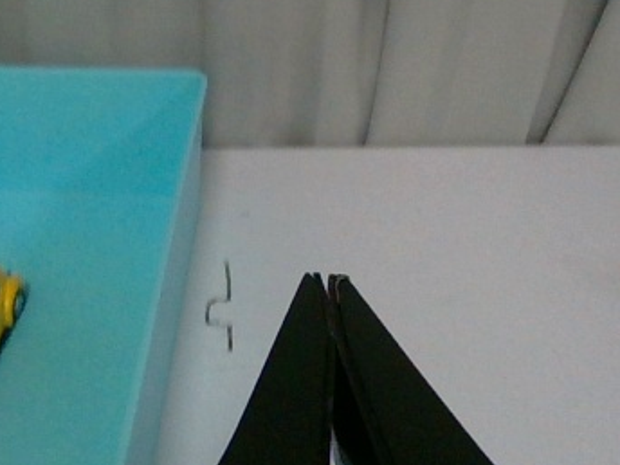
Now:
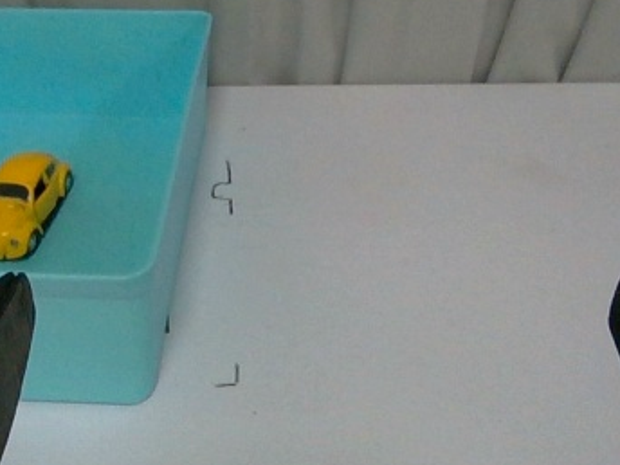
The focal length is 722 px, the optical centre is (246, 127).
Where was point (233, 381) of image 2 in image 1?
out of view
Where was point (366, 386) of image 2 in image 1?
out of view
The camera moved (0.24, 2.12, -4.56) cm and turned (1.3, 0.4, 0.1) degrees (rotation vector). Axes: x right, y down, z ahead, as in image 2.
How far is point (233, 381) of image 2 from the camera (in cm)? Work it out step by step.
Same point in image 1: out of view, so can't triangulate
Depth by eye ≈ 39.4 cm
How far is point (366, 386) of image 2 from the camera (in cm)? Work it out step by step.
Same point in image 1: out of view, so can't triangulate
Depth by eye ≈ 39.5 cm
